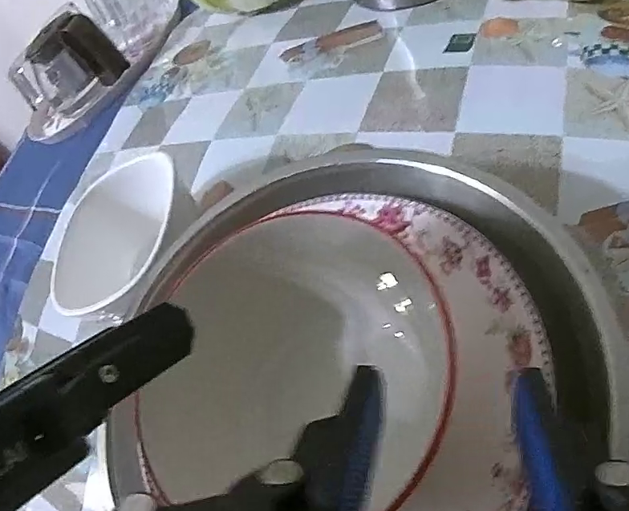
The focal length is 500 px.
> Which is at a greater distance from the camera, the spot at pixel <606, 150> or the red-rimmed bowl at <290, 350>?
spot at pixel <606, 150>
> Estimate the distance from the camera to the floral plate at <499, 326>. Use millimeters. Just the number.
174
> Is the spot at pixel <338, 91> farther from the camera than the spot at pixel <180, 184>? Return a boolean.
True
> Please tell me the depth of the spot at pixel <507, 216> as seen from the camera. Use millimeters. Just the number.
182
